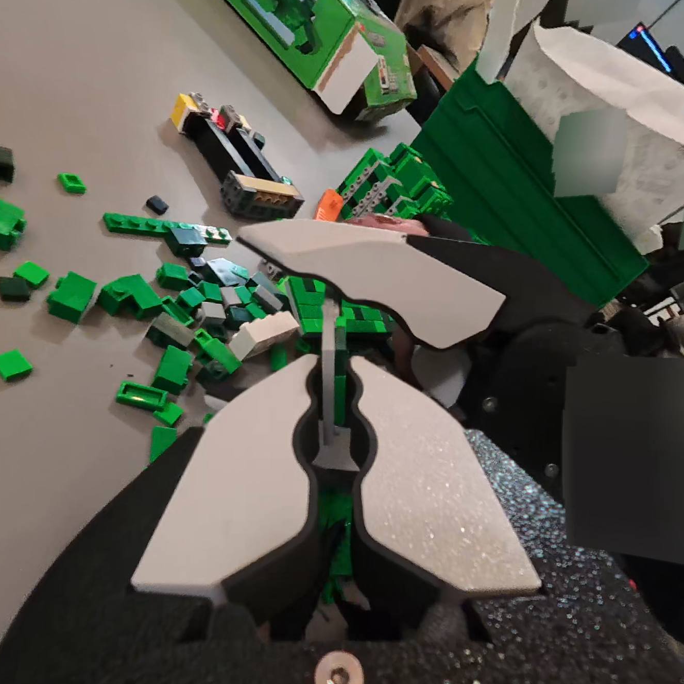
I want to know how far pixel <325, 525> is from the camera.
1) 15.8 cm 2) 7.3 cm
=> 1
From the camera's point of view, which is nearer: pixel <413, 442> or pixel <276, 379>?
1) pixel <413, 442> 2) pixel <276, 379>
=> 1
Depth of pixel <401, 240> from the viewer?
1) 9.2 cm 2) 4.0 cm 3) 14.0 cm 4) 6.0 cm
=> 3
What's the depth to pixel <294, 87>?
1) 91.2 cm 2) 45.2 cm
=> 2
quick q: pixel <460, 466> farther from cam than pixel <396, 281>?
1) No 2) Yes
=> 1
